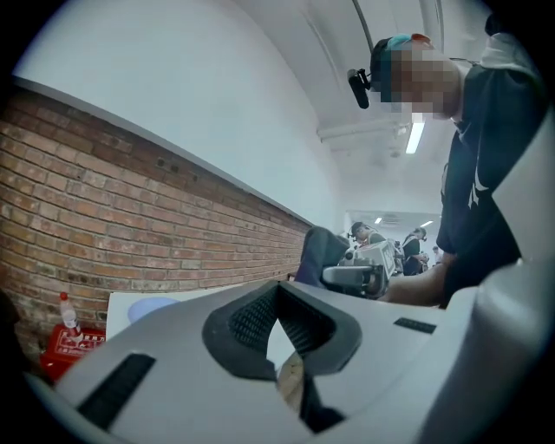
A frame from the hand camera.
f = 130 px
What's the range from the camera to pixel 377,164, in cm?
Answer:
Somewhere near 254.3 centimeters.
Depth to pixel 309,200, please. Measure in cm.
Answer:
I'd say 155.2 centimeters.
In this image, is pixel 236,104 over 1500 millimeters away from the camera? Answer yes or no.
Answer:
no
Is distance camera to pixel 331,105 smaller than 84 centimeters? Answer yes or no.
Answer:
no
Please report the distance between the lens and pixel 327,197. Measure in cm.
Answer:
225.4 centimeters.
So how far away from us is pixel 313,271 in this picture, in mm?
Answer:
170 millimeters, roughly.
